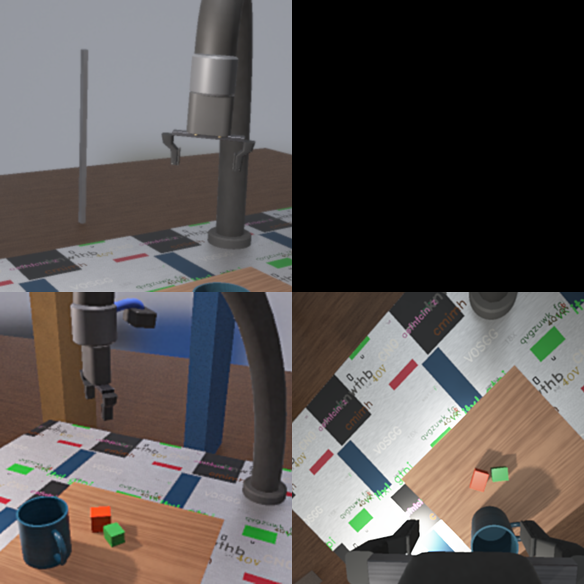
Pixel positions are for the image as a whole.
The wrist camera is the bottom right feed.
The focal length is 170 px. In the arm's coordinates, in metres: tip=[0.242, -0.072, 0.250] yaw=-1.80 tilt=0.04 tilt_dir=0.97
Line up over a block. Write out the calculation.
Block: at (479, 479)
Spot straight below the gripper: (472, 473)
Gap right in the image: about 0.013 m
Gap up in the image: about -0.003 m
Image right, in the arm's axes = (cos(yaw), sin(yaw)) = (cos(-1.80), sin(-1.80)) = (-0.227, -0.974)
Image up, in the arm's axes = (-sin(yaw), cos(yaw)) = (0.974, -0.227)
Move = gap right * image right + gap up * image up = 0.013 * (-0.227, -0.974) + (-0.003) * (0.974, -0.227) = (-0.006, -0.012) m
Goal = tip + move = (0.242, -0.072) + (-0.006, -0.012) = (0.236, -0.084) m
Distance to move = sqrt((-0.006)^2 + (-0.012)^2) = 0.013 m
Lined up to begin with (within 0.02 m)? 0.013 < 0.02, so yes
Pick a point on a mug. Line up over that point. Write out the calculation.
Mug: at (493, 535)
Spot straight below the gripper: (472, 473)
Gap right in the image: about 0.045 m
Gap up in the image: about -0.135 m
Image right, in the arm's axes = (cos(yaw), sin(yaw)) = (cos(-1.80), sin(-1.80)) = (-0.227, -0.974)
Image up, in the arm's axes = (-sin(yaw), cos(yaw)) = (0.974, -0.227)
Move = gap right * image right + gap up * image up = 0.045 * (-0.227, -0.974) + (-0.135) * (0.974, -0.227) = (-0.142, -0.013) m
Goal = tip + move = (0.242, -0.072) + (-0.142, -0.013) = (0.100, -0.085) m
Distance to move = sqrt((-0.142)^2 + (-0.013)^2) = 0.143 m
Lined up to begin with (within 0.02 m)? 0.143 >= 0.02, so no
